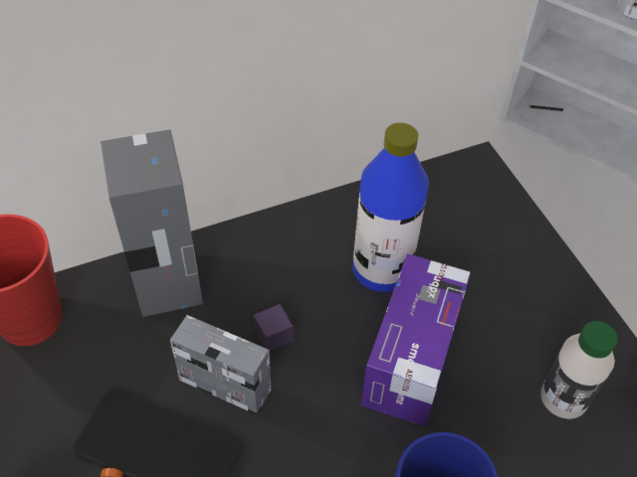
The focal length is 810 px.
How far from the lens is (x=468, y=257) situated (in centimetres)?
88.7

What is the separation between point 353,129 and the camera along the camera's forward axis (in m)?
2.19

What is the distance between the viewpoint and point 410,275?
772 millimetres

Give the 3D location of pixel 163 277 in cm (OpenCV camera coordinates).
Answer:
(-15.1, 3.8, 78.8)

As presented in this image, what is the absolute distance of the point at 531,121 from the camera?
220.2 centimetres

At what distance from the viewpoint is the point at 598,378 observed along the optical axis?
0.71m

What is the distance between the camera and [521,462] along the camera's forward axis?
2.439 feet

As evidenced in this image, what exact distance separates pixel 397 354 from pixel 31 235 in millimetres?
365

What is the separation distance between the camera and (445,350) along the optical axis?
722 millimetres

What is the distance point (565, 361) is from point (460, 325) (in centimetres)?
14.0

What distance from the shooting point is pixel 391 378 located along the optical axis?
28.09 inches

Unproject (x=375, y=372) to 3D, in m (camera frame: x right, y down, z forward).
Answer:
(0.051, 0.119, 0.715)

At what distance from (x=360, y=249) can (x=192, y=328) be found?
0.638ft

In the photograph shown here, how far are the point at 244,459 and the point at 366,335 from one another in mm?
177
